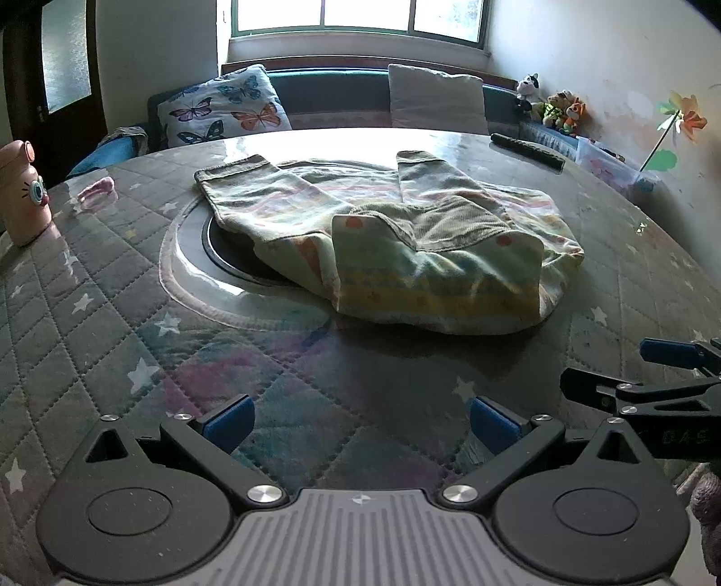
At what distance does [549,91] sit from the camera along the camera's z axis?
1.570m

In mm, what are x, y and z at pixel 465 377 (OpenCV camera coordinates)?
(61, 36, 193)

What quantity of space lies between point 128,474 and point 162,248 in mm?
270

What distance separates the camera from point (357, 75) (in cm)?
147.9

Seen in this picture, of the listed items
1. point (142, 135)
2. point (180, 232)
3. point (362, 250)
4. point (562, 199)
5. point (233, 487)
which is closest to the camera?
point (233, 487)

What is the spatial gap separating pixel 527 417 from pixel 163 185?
1.573 feet

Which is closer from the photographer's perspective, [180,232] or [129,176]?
[180,232]

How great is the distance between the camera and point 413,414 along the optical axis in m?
0.174

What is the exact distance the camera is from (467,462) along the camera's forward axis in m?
0.155

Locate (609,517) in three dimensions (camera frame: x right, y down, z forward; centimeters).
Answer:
(4.9, 4.0, 4.4)

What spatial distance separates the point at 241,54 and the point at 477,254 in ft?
8.390

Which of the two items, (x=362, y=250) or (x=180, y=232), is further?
(x=180, y=232)

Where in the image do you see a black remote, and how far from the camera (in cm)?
(527, 150), 54.4 cm

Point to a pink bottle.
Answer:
[20, 194]

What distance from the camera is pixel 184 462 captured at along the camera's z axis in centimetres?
7.5

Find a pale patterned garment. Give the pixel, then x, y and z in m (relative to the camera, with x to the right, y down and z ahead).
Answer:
(406,243), at (0.028, -0.048, 0.215)

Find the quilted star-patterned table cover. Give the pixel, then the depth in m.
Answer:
[90,315], 0.204 m

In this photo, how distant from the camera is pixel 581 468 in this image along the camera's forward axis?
2.38 inches

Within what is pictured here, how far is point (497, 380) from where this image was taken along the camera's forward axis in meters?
0.193

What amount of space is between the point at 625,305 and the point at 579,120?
6.306 ft

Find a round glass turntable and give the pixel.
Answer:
[189, 270]

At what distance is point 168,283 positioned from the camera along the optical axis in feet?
0.767
